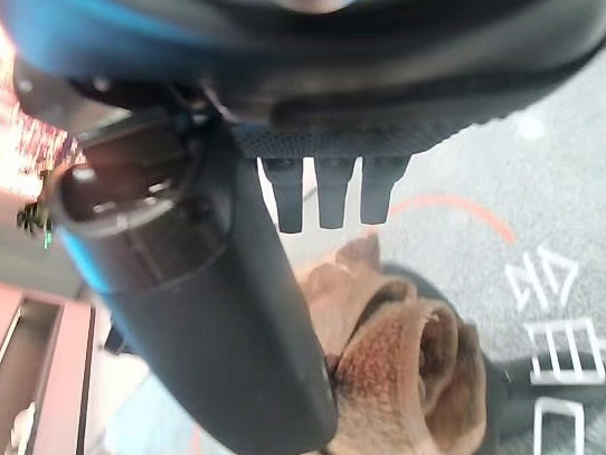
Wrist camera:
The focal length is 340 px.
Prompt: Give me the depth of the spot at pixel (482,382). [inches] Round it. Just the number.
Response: 5

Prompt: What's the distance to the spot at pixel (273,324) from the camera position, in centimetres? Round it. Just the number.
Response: 7

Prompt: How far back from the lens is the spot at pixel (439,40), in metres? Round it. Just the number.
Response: 0.05

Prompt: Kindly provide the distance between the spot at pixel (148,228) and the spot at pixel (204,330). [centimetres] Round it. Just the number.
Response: 2

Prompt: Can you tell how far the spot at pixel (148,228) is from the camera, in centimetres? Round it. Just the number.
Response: 5

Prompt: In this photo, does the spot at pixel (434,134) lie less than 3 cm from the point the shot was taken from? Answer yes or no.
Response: No

